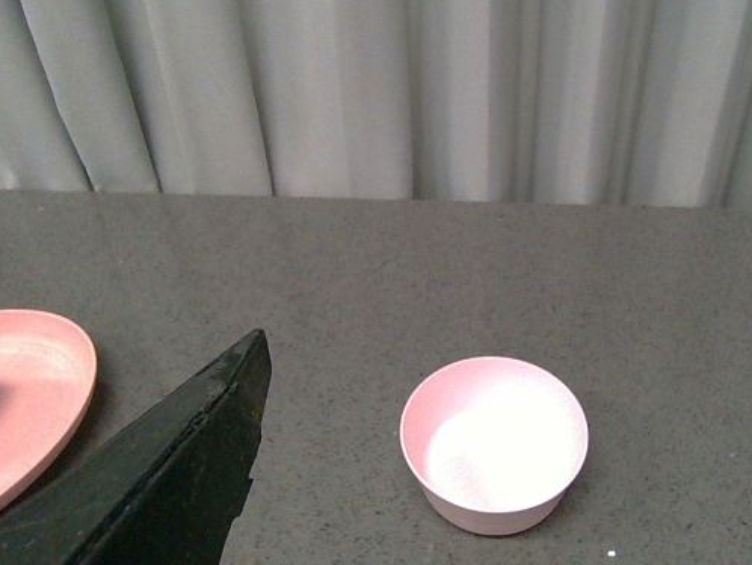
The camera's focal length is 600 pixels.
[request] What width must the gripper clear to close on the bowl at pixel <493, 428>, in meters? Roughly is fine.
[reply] around 0.12 m
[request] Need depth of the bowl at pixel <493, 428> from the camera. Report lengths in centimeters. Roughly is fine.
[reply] around 44 cm
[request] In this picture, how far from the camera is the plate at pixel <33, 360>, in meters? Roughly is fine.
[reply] around 0.49 m
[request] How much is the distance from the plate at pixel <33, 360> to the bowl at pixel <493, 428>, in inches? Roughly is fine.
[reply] around 15 in
